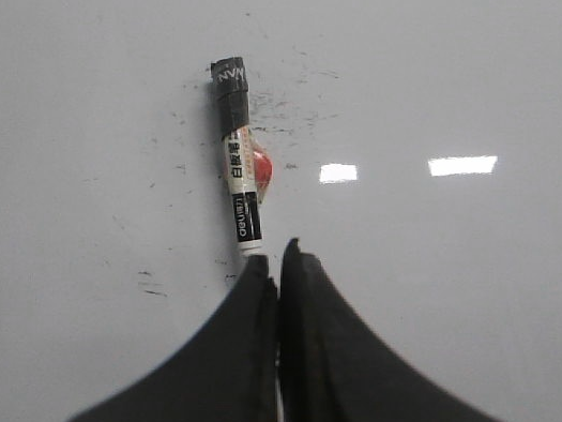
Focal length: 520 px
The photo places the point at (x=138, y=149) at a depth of 12.8 in.
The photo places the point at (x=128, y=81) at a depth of 12.8 in.
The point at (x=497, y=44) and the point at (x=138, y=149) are 9.2 in apart.
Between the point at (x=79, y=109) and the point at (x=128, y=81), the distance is 1.4 in.
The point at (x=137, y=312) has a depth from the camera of 12.8 in.
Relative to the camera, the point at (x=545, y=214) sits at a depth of 12.8 in.
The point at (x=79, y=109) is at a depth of 12.8 in.
